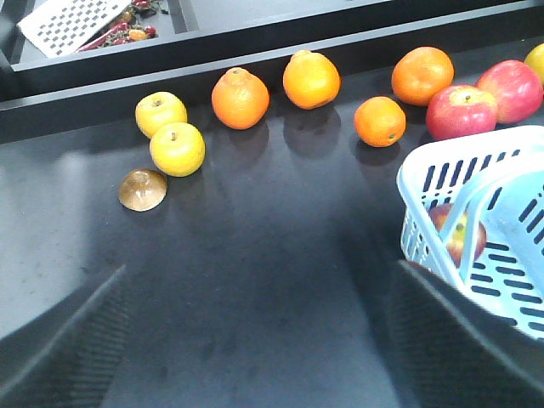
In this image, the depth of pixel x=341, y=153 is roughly 66.6cm.
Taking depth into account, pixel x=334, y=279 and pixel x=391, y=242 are 9.5cm apart.
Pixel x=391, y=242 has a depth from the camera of 56.0cm.
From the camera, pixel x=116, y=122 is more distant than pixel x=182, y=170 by 12.3cm.
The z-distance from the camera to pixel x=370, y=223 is 58.0cm.
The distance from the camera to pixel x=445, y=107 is 60.2cm.
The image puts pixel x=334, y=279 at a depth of 53.2cm.
